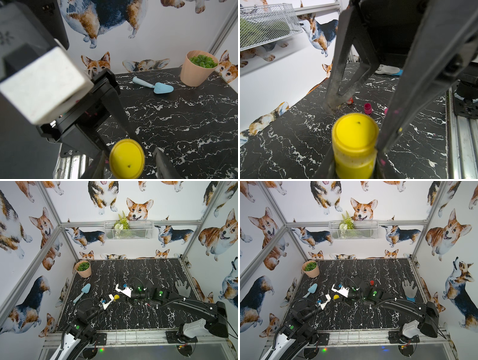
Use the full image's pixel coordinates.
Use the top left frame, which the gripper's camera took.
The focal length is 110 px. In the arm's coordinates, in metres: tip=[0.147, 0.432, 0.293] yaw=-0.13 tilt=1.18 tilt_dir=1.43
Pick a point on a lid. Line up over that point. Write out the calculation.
Lid: at (126, 160)
Spot straight below the gripper: (131, 155)
Gap right in the picture ≈ -0.003 m
Gap up in the picture ≈ -0.004 m
Picture right, in the arm's axes = (cos(yaw), sin(yaw)) = (cos(-0.13), sin(-0.13)) = (0.992, -0.130)
Picture up, in the arm's axes = (-sin(yaw), cos(yaw)) = (0.130, 0.992)
Move = gap right × picture right + gap up × picture up = -0.003 × (0.992, -0.130) + (-0.004) × (0.130, 0.992) = (-0.003, -0.004) m
New position = tip + move = (0.147, 0.432) + (-0.003, -0.004) = (0.144, 0.428) m
Distance to move = √((-0.003)² + (-0.004)²) = 0.005 m
Lined up before the move (within 0.02 m)? 0.005 < 0.02, so yes
